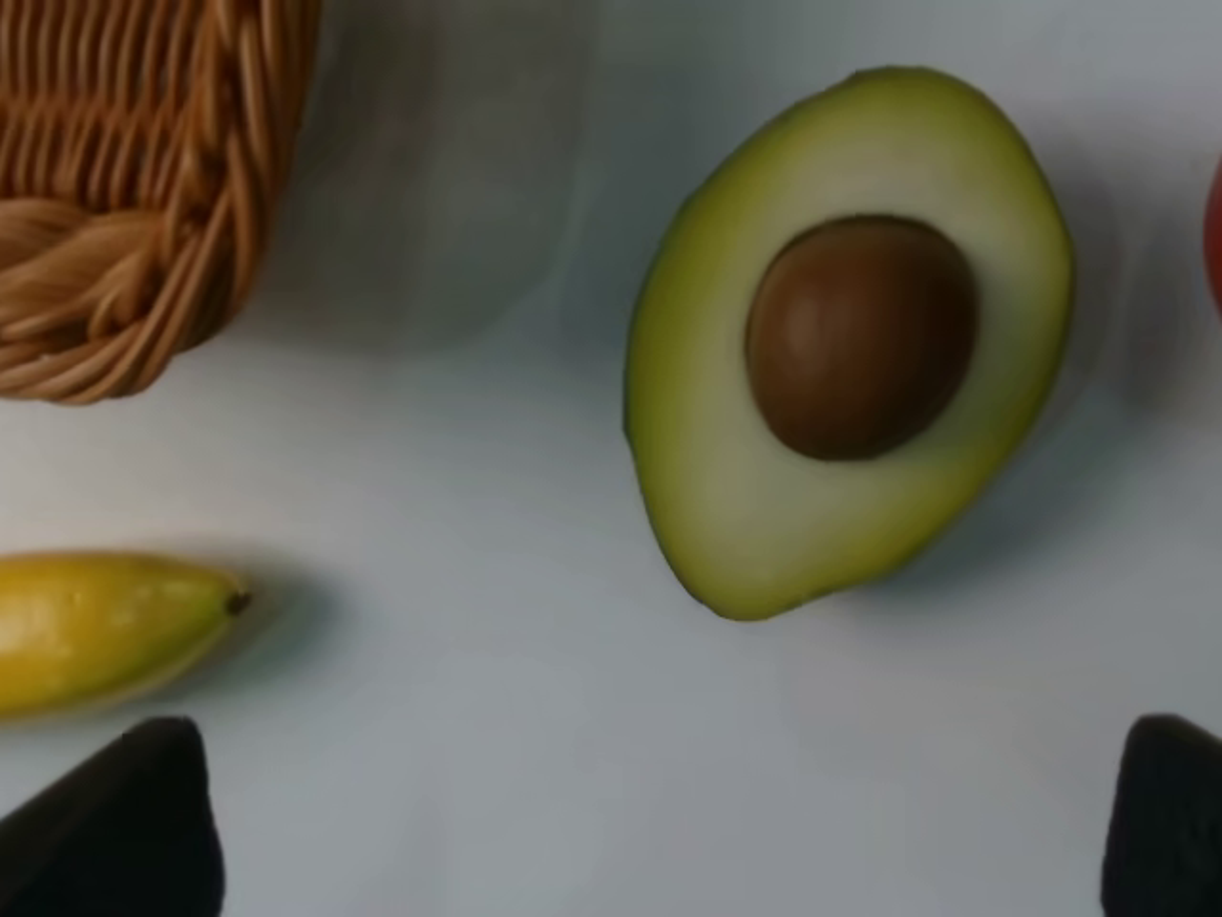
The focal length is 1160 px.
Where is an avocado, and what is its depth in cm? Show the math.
Location: (850, 323)
Opposite edges: (653, 527), (1030, 150)
Size in pixels = √((1030 − 653)² + (527 − 150)²) = 533 px
Physical size ≈ 8.5 cm
Depth = focal length × physical size / size in pixels = 1160 × 8.5 / 533 = 18.5 cm
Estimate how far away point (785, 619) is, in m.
0.229
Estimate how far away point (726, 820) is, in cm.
23.8
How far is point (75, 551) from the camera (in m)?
0.245
